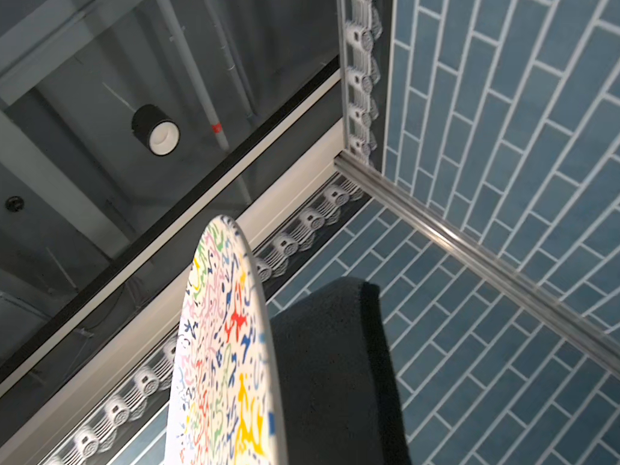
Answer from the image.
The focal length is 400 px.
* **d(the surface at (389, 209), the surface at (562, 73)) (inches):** 15.9
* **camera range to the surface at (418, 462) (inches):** 25.6
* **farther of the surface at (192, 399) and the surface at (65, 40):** surface at (65, 40)
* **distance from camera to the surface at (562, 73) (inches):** 19.6
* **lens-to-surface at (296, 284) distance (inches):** 31.7
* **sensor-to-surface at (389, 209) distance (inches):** 34.1
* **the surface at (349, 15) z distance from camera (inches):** 26.2
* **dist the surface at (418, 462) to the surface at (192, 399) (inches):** 22.7
